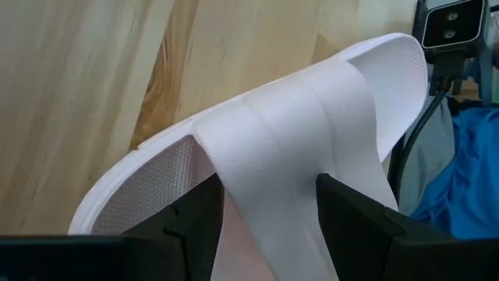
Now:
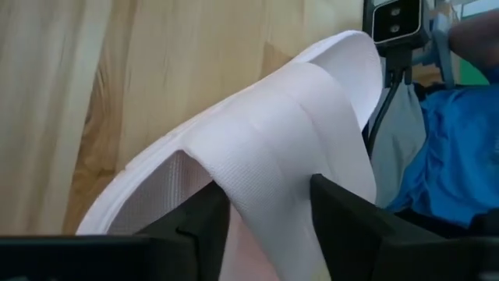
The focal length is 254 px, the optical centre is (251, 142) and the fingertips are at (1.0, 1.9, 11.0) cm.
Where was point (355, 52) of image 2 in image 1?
[399, 56]
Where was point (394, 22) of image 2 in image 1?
[449, 27]
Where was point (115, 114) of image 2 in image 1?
[174, 86]
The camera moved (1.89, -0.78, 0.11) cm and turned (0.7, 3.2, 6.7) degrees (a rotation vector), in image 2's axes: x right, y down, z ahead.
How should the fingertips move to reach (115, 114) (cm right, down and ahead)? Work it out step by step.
Match in image 1: (174, 86)
Lens distortion: small
With the camera's turn undone = (174, 86) rotated by (-0.7, -3.2, -6.7) degrees = (152, 99)
Shift in x = 152 - 115 = 37 px
Pixels from centre = 152 - 251 = -99 px
Depth = (focal length * move right - pixels from centre * move ahead) / shift = (254 * 1.89 - (-99) * 0.11) / 37 = (480.06 - (-10.89)) / 37 = 490.95 / 37 = 13.3 cm
Right of the camera = (x - centre x) * depth / focal length = (115 - 251) * 13.3 / 254 = -7.1 cm
Down from the camera = (y - centre y) * depth / focal length = (114 - 142) * 13.3 / 254 = -1.5 cm
Offset = (right, down, depth) - fingertips = (-7.1, -1.5, 13.3) - (1.0, 1.9, 11.0) = (-8.1, -3.4, 2.3) cm
Is that point where the fingertips would close? no
